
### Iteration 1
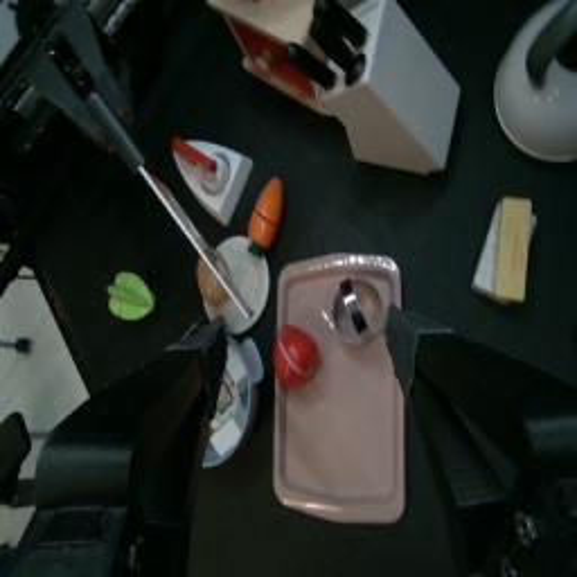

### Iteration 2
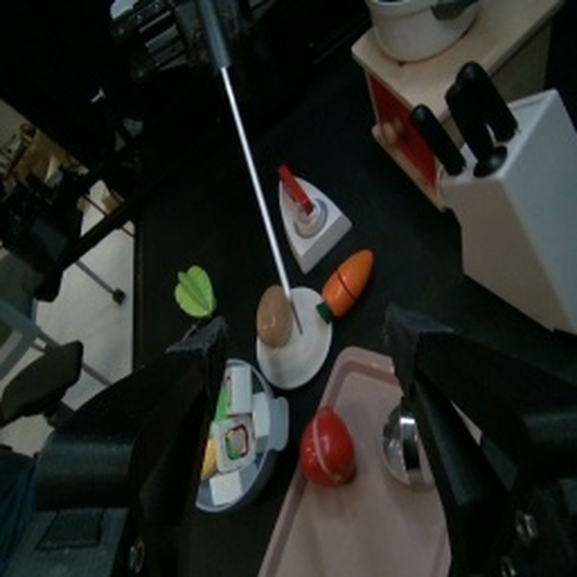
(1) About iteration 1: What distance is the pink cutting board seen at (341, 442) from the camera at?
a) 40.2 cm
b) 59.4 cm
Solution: a
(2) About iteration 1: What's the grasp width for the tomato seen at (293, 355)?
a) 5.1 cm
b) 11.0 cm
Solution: a
